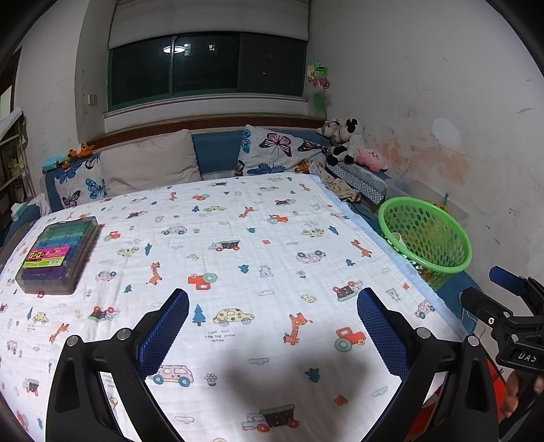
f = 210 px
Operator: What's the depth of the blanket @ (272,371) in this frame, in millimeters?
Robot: 194 millimeters
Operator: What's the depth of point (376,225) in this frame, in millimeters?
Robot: 1017 millimeters
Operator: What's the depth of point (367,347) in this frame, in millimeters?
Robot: 216 millimeters
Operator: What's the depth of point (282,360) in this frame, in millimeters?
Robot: 206 millimeters
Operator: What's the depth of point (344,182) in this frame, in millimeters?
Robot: 1212 millimeters
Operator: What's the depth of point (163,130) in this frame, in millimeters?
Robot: 1264 millimeters
